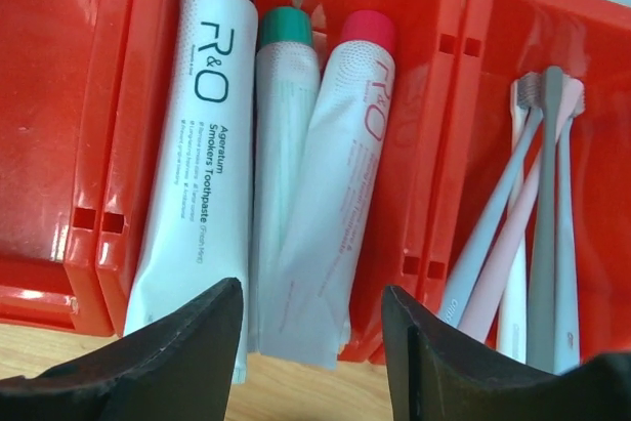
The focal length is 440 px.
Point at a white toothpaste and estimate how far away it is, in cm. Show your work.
Position in the image: (308, 317)
Endpoints: (299, 178), (371, 194)
Apparent span = √((371 − 299)² + (194 − 178)²) = 74 px
True span ≈ 3.1 cm
Depth = focal length × true span ÷ apparent span = 440 × 3.1 ÷ 74 = 18.4 cm
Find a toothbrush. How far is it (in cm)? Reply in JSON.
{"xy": [466, 270], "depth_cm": 21.6}
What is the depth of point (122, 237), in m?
0.153
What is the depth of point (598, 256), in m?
0.228
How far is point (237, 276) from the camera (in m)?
0.172
